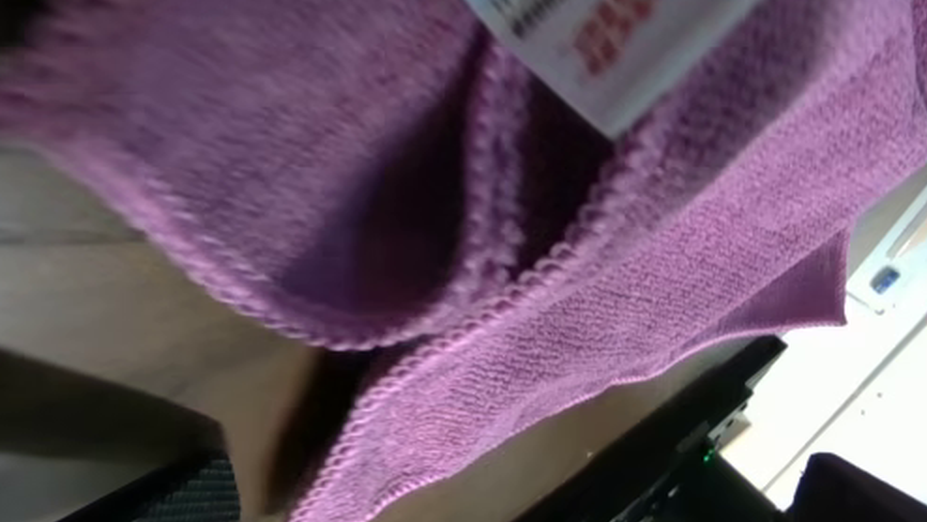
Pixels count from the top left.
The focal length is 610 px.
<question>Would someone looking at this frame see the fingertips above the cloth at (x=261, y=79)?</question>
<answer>no</answer>
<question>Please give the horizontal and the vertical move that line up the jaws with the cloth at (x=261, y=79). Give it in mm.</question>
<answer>23 to the left, then 63 up</answer>
